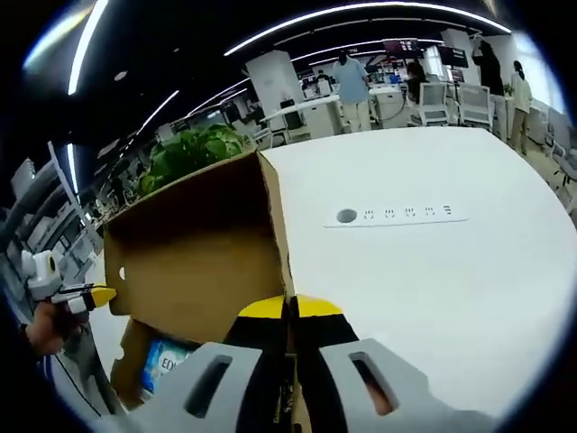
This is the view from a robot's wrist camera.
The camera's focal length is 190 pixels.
- I'd like to know which is nearer the camera: the socket strip near (397,215) or the spot at pixel (362,86).
- The socket strip near (397,215) is closer.
- I'd like to know which is nearer the camera: the spot at pixel (327,291) or the spot at pixel (413,300).
- The spot at pixel (413,300) is closer.
- I'd like to know which is nearer the camera: the spot at pixel (408,293) or the spot at pixel (167,331).
- The spot at pixel (167,331) is closer.
- I'd like to know which is nearer the camera: the spot at pixel (143,126) or the spot at pixel (442,295).
- The spot at pixel (442,295) is closer.
- how far is it the socket strip near (397,215) to the spot at pixel (167,331)
Use cm.
- I get 41.0 cm.
